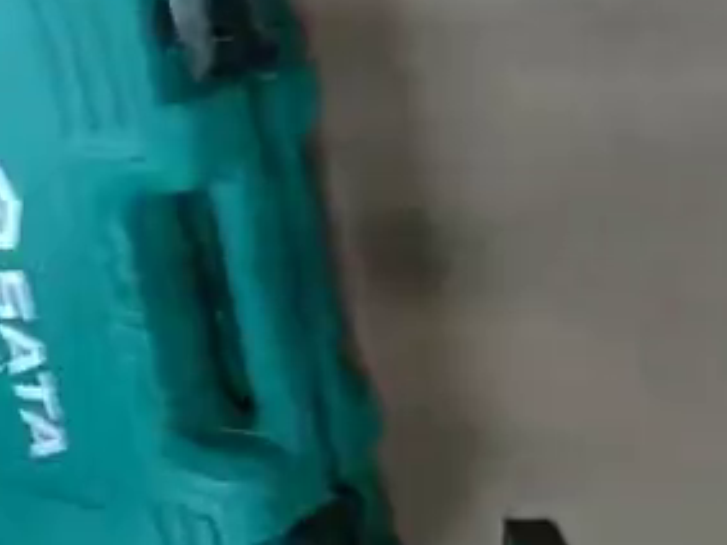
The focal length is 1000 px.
How far from the camera would you say the surface at [181, 11] is, in mm? No need to be exact.
346 millimeters
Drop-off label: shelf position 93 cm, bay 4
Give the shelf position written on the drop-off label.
93 cm
Now find how far the closed toolbox near [39, 253] is from the surface at [178, 52]. [mm] No need to be exact.
117 millimeters
Which is further into the scene, the surface at [134, 65] or the surface at [204, 368]?
the surface at [204, 368]
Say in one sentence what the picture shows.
It is a blurry close-up of the handle side of a teal plastic case resting on a plain greyish-brown surface.
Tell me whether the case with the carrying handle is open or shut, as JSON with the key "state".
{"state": "shut"}
Say whether the closed toolbox near [39, 253] is located less than 700 millimeters from the camera that shot this. Write 1 for yes and 0 for no.
1
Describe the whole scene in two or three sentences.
A teal plastic case with a carrying handle and white lettering fills the left side of the view, lying on a plain greyish-brown surface. Dark parts show at the top and bottom of the case's edge, and a small black object pokes in at the bottom of the frame. The image is rather blurry.
